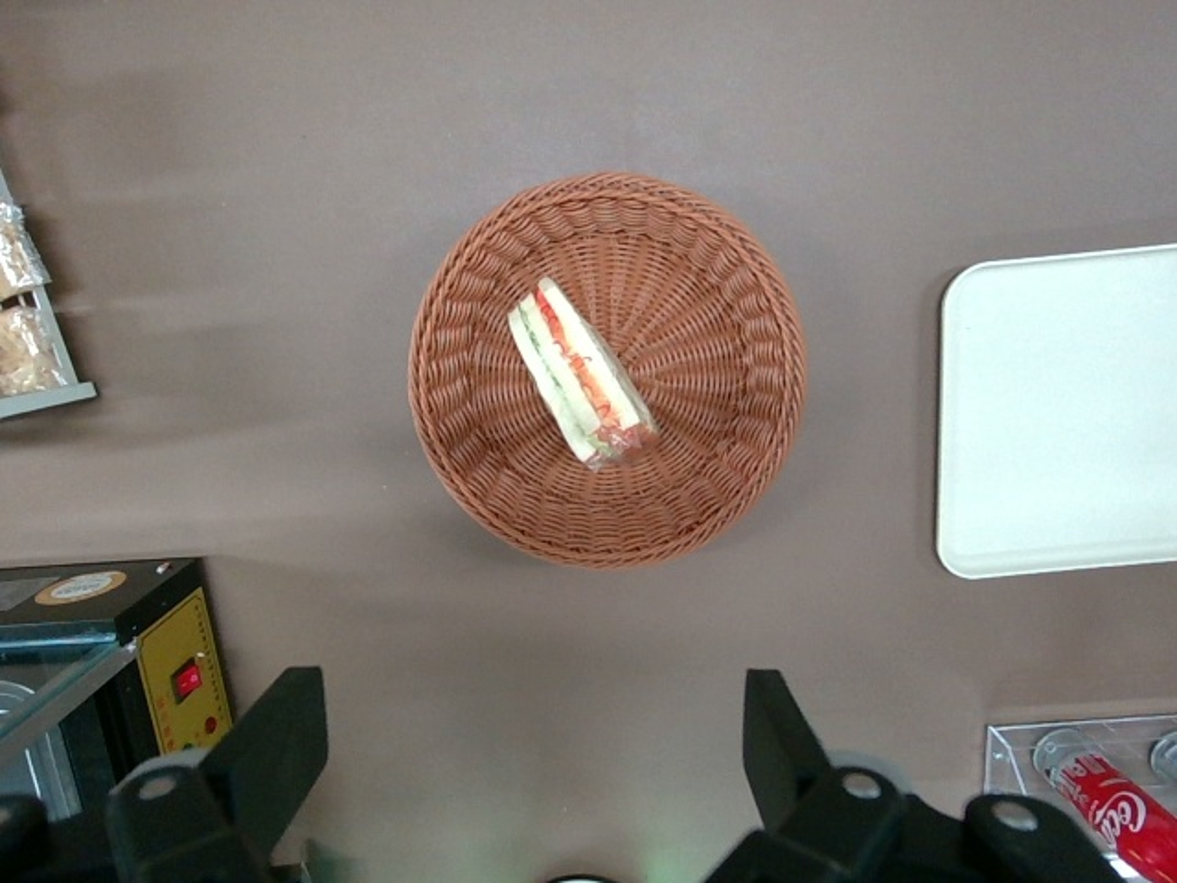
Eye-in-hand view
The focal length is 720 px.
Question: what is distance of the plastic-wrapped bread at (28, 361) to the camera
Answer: ~55.6 centimeters

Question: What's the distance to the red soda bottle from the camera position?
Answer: ~56.3 centimeters

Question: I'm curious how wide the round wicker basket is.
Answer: ~29.0 centimeters

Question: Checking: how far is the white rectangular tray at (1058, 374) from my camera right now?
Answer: ~57.6 centimeters

